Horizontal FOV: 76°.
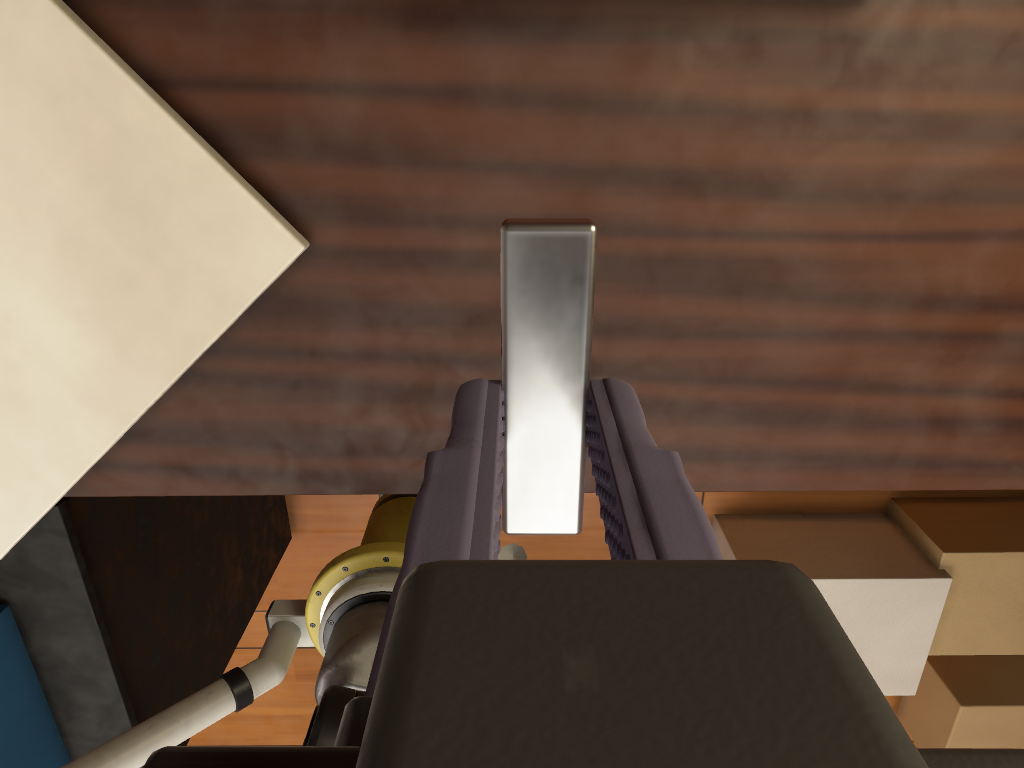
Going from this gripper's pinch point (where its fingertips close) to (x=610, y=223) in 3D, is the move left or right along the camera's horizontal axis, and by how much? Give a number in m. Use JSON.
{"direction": "right", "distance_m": 0.048}

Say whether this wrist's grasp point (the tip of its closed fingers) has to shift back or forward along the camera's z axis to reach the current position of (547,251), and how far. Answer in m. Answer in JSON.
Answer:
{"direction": "back", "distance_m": 0.021}

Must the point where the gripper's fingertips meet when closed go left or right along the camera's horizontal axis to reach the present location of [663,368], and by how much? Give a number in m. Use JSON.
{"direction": "right", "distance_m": 0.087}

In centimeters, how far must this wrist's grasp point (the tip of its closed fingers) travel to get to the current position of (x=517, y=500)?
2.6

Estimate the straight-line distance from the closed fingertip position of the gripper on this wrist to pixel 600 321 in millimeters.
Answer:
239

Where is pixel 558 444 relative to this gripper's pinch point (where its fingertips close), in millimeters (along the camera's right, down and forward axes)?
(3, 9, -2)

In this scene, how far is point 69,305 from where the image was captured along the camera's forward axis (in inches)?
15.03

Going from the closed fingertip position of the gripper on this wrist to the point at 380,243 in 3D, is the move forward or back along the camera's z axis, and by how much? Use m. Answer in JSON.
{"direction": "forward", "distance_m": 0.211}

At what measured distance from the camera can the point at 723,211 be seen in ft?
1.223

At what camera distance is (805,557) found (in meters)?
1.481

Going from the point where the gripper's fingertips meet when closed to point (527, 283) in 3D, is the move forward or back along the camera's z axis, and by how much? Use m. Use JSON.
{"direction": "back", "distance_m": 0.018}

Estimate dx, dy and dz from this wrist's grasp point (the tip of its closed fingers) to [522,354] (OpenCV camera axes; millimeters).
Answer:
(-6, -13, -11)

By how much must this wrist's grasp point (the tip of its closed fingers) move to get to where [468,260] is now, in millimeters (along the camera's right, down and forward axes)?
(-34, -79, 215)

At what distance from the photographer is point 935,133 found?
1.169 feet

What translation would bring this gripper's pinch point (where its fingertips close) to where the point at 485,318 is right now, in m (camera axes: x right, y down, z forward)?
(-0.025, -0.046, 0.229)

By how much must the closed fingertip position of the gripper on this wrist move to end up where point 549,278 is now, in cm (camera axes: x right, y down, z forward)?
(0.0, -3.1, -1.9)

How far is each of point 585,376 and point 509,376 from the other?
0.019 m

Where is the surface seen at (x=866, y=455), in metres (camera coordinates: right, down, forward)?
(0.237, 0.048, 0.436)

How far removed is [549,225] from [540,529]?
8.1 cm

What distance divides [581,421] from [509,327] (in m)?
0.031
